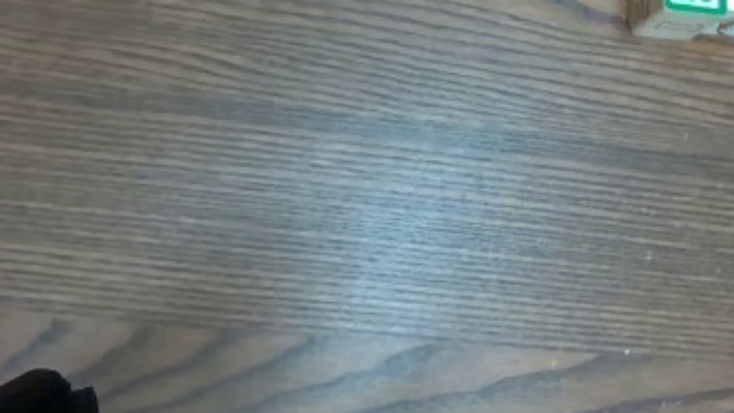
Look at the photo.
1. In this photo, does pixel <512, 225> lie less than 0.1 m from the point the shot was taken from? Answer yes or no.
No
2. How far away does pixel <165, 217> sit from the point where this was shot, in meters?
0.277
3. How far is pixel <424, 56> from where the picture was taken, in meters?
0.296
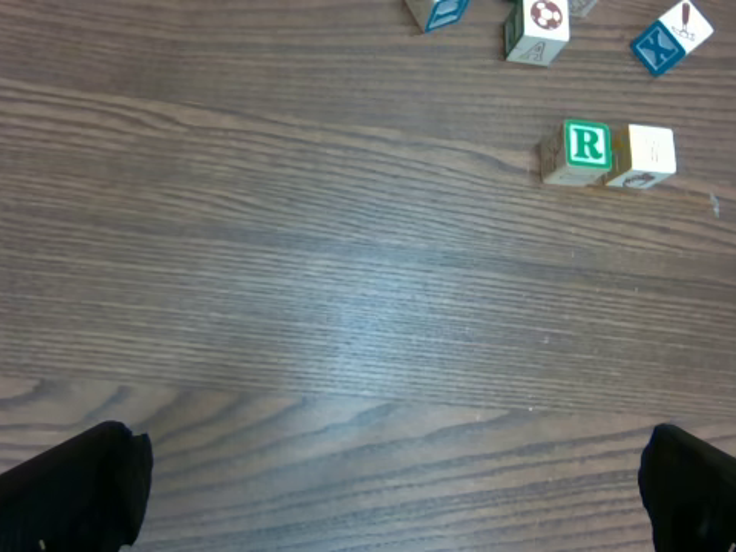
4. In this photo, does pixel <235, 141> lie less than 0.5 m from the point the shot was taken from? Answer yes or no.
Yes
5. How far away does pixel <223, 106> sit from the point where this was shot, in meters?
0.295
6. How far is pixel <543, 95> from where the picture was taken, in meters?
0.331
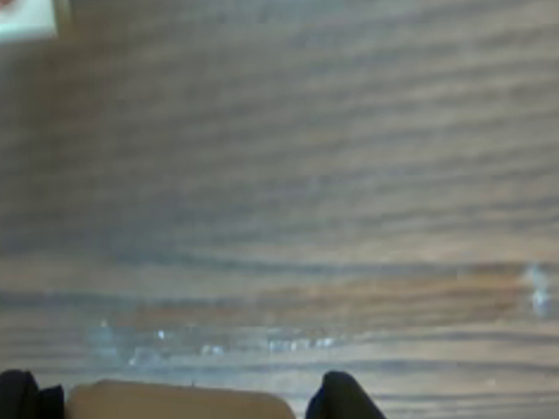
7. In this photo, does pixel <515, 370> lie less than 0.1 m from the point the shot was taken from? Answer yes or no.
No
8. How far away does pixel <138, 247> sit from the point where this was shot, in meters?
0.214
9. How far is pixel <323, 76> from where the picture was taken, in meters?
0.206
